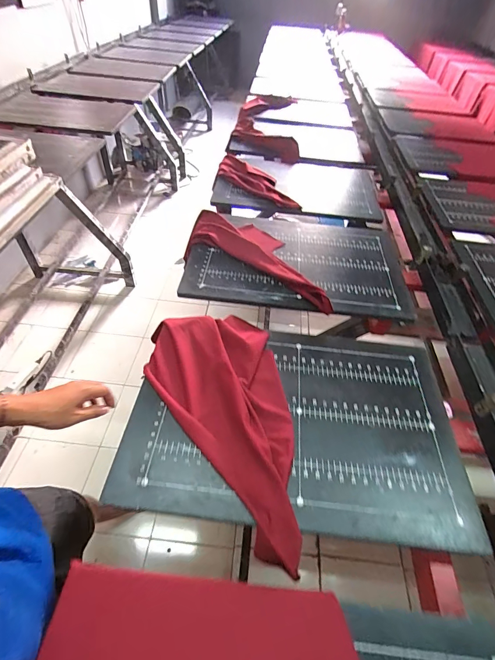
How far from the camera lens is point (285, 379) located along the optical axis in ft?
2.232

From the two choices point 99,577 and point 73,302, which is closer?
point 99,577

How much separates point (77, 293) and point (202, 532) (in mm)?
1708

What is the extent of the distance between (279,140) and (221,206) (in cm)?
60.3

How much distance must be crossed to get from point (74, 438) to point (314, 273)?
1.301m

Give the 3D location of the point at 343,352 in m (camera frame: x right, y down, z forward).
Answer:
(0.213, 0.050, 0.737)

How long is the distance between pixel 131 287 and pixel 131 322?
318mm

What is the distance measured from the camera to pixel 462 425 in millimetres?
660

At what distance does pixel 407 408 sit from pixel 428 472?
0.120 m

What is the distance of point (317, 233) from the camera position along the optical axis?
1085 mm

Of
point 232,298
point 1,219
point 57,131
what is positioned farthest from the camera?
point 57,131

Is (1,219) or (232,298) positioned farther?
(1,219)

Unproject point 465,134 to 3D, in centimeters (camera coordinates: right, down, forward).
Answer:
(145.8, -131.3, 221.7)

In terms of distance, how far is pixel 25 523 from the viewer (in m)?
0.470

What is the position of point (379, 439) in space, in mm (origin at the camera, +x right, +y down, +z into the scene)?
(244, 201, 609)

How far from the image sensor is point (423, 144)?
172.7cm

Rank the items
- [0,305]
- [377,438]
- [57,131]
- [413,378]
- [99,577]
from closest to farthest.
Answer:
[99,577], [377,438], [413,378], [57,131], [0,305]

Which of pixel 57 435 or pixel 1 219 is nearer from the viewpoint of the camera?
pixel 1 219

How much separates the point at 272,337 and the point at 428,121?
7.518 ft

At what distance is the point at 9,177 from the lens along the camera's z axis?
3.218 ft

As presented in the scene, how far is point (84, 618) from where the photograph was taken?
43.6cm

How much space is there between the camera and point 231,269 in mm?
920

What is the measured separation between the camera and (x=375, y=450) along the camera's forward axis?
59.2 centimetres
